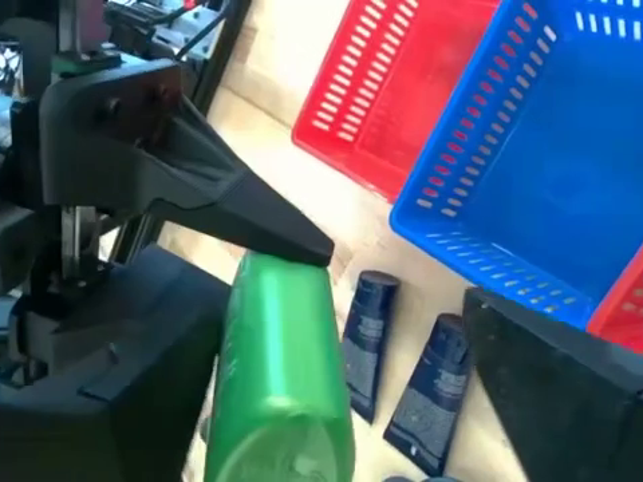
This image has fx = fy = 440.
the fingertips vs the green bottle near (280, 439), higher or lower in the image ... higher
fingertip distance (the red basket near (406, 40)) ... 10.8 in
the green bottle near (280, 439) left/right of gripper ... left
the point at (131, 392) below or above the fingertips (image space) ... below
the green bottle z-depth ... 2.8 in
